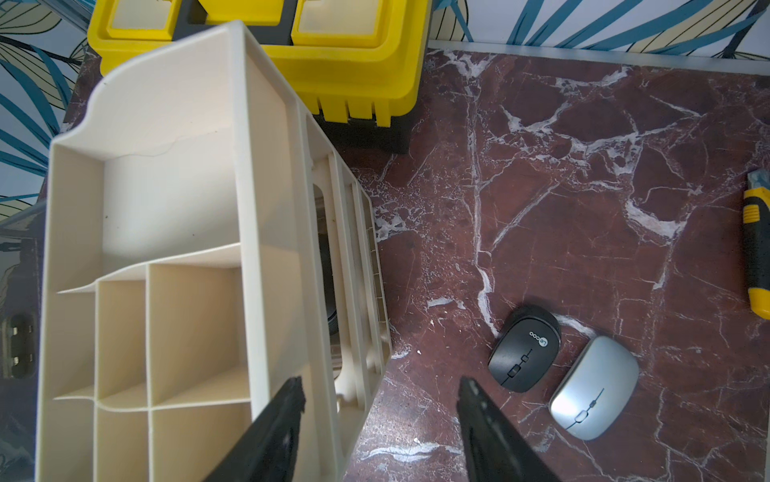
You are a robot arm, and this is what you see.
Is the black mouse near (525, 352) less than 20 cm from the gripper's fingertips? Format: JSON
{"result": false}
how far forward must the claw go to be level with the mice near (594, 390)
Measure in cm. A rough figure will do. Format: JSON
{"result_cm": 14}
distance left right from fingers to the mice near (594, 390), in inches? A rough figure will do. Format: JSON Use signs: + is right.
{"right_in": 10}
